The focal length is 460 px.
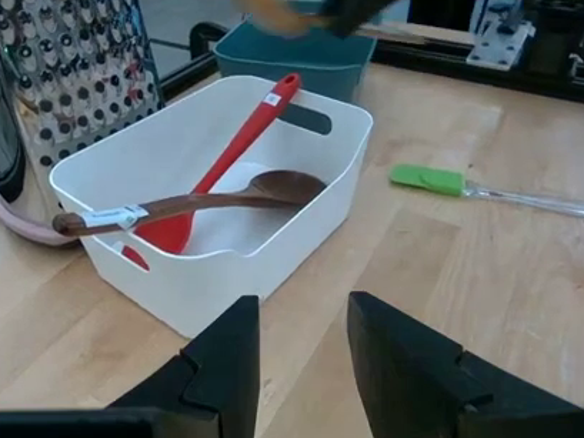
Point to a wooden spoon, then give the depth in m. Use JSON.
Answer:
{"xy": [210, 203], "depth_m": 0.299}

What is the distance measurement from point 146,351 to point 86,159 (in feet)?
0.43

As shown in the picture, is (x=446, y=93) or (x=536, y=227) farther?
(x=446, y=93)

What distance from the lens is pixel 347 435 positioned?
237mm

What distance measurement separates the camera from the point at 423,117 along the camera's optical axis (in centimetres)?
51.0

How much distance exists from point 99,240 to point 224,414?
0.23m

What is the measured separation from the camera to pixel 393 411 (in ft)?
0.26

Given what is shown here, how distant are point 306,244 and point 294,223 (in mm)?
38

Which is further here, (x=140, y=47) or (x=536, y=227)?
(x=536, y=227)

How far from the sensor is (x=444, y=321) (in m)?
0.30

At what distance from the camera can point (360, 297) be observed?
106mm

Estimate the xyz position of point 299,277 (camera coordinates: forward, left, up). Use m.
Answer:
(0.323, -0.004, -0.041)

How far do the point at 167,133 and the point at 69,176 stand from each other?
0.09 m

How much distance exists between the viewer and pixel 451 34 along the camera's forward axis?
691 mm

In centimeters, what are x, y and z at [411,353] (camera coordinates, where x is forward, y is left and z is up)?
(7.5, -1.9, -2.1)

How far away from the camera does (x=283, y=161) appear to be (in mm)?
407

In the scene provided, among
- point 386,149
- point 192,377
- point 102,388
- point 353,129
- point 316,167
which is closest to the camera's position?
point 192,377

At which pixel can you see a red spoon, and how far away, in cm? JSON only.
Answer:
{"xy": [239, 146], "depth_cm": 34.6}

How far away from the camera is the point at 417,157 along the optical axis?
0.45 metres
